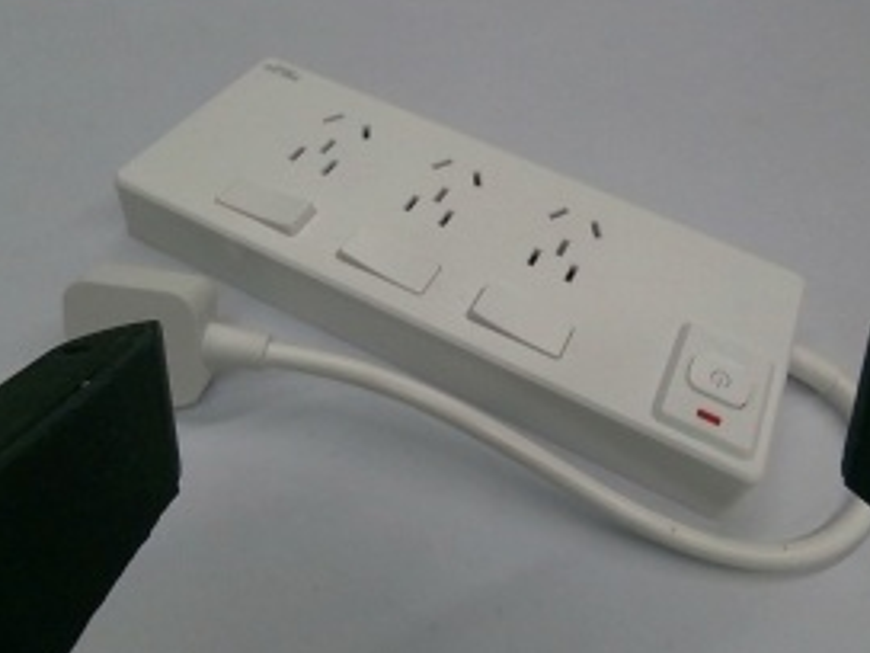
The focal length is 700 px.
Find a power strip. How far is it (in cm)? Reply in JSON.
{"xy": [554, 302], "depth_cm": 20.8}
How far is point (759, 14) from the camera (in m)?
0.385
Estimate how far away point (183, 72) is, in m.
0.291
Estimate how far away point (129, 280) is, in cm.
17.9
